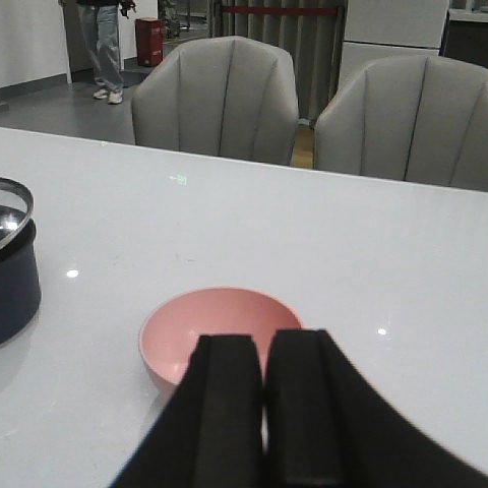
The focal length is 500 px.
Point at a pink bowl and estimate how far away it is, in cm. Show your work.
Pixel: (207, 310)
Edge pixels: (141, 353), (294, 312)
Apparent size = sqrt((294 - 141)^2 + (353 - 312)^2) = 158 px
Physical size: about 13.1 cm
Distance from the camera = focal length * physical size / apparent size = 500 * 13.1 / 158 = 41.5 cm
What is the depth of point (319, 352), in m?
0.101
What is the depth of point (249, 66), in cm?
138.3
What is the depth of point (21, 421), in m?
0.388
